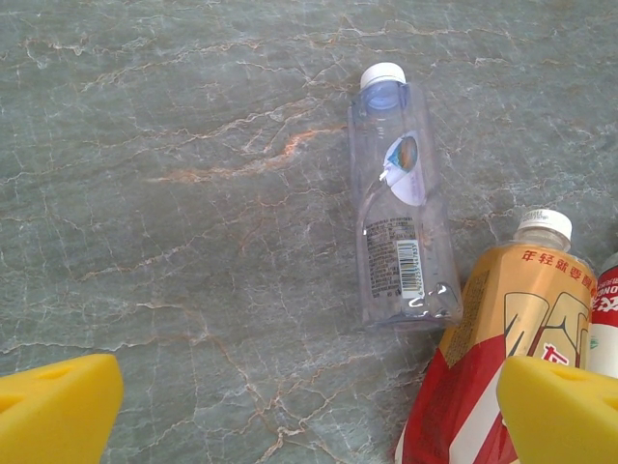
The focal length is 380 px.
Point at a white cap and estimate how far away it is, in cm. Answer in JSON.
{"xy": [382, 72], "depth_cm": 26.1}
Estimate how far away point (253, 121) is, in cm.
27.1
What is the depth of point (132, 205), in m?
0.23
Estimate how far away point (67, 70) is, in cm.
25.4
